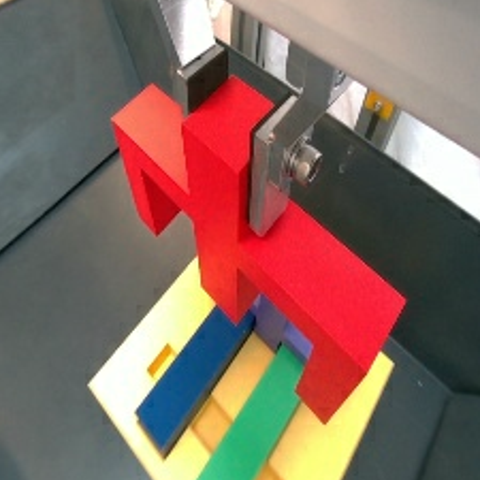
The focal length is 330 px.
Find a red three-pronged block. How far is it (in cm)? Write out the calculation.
Pixel: (197, 165)
Edge pixels: (143, 90), (375, 352)
Span in the image = sqrt((375 - 143)^2 + (352 - 90)^2) = 350 px
Physical span ≈ 16.0 cm
Distance = focal length * physical span / span in the image = 330 * 16.0 / 350 = 15.1 cm
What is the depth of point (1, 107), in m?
0.463
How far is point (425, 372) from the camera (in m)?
0.409
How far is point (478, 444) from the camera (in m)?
0.334
